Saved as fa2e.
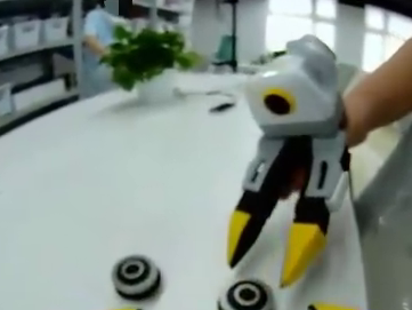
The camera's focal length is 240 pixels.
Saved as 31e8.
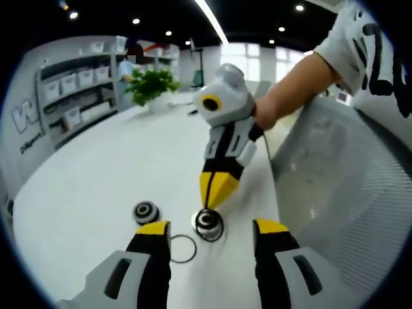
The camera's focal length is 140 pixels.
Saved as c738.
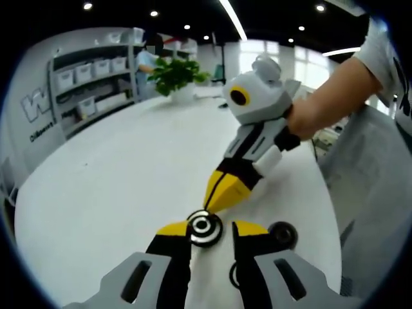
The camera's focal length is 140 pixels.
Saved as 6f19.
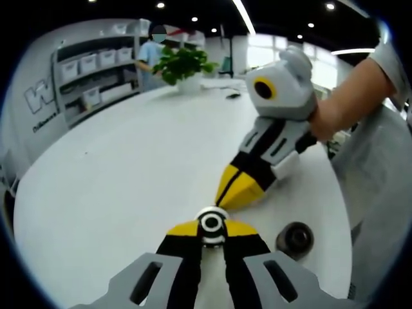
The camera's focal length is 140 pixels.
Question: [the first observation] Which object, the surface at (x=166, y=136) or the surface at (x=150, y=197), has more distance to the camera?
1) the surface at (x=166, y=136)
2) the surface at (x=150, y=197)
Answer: 1) the surface at (x=166, y=136)

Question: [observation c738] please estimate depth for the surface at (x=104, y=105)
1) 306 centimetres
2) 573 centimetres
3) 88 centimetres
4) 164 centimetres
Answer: 4) 164 centimetres

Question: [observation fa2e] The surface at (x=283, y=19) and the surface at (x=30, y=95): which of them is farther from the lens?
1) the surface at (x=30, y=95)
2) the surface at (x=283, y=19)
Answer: 2) the surface at (x=283, y=19)

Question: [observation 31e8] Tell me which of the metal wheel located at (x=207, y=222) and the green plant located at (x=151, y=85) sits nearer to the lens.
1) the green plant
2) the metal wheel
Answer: 2) the metal wheel

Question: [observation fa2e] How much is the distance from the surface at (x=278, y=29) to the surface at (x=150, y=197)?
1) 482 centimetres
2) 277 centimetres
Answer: 1) 482 centimetres

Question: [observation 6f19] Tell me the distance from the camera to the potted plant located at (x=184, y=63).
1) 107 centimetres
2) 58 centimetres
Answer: 2) 58 centimetres

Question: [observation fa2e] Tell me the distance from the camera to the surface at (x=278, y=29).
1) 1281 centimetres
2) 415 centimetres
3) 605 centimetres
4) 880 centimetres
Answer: 2) 415 centimetres

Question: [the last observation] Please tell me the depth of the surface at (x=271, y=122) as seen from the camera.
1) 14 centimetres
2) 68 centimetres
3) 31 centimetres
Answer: 1) 14 centimetres

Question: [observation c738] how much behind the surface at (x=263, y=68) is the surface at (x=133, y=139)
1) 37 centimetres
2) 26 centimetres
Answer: 2) 26 centimetres

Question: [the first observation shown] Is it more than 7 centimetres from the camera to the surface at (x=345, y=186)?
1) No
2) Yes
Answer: 2) Yes

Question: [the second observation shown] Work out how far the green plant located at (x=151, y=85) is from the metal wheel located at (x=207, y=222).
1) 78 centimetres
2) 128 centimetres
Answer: 1) 78 centimetres

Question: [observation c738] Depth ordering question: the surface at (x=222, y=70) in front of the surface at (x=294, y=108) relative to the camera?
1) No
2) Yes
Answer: 1) No

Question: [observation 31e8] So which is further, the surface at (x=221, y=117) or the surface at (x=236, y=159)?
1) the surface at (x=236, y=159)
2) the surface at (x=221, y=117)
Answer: 2) the surface at (x=221, y=117)

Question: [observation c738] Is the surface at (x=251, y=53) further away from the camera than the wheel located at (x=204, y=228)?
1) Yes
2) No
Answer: 1) Yes

